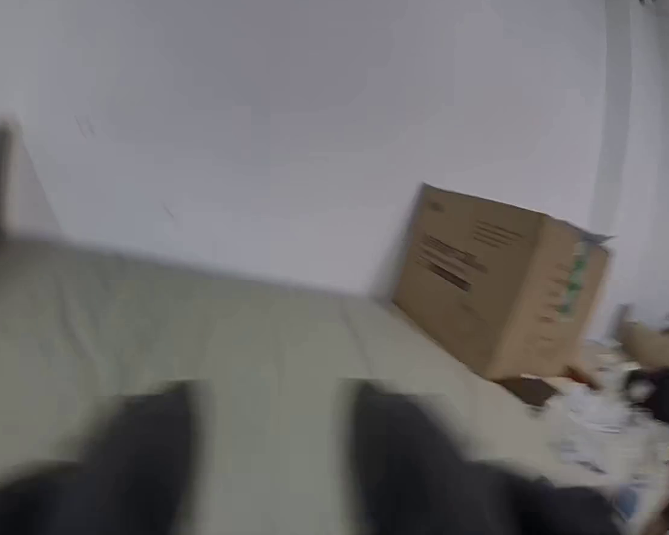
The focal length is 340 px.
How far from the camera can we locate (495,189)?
1.509 meters

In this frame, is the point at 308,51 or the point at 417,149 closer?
the point at 308,51

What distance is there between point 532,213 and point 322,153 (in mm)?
718

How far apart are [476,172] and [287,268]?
93.9cm

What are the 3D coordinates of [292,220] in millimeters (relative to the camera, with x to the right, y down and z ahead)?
(-147, -165, 1205)

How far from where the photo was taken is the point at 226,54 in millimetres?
945

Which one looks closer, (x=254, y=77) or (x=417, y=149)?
(x=254, y=77)

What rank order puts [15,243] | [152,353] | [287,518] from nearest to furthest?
[287,518] → [152,353] → [15,243]

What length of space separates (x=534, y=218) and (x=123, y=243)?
1285mm

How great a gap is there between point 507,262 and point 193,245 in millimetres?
1007

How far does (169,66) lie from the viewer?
34.94 inches

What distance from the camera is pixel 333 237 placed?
1284 millimetres

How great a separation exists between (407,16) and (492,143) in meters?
0.674

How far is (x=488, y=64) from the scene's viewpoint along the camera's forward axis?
1.317 metres

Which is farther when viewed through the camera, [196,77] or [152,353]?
[196,77]

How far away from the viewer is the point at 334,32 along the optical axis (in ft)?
3.435

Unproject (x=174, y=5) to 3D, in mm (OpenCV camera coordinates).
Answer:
(-489, -865, 819)

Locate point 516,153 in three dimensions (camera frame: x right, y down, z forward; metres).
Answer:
(0.918, -0.534, 1.505)

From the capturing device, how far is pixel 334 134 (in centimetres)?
116.6

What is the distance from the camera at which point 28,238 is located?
33.87 inches

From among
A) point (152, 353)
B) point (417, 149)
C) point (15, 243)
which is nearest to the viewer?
point (152, 353)

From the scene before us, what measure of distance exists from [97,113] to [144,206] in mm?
358

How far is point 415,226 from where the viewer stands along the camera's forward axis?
139.7 centimetres
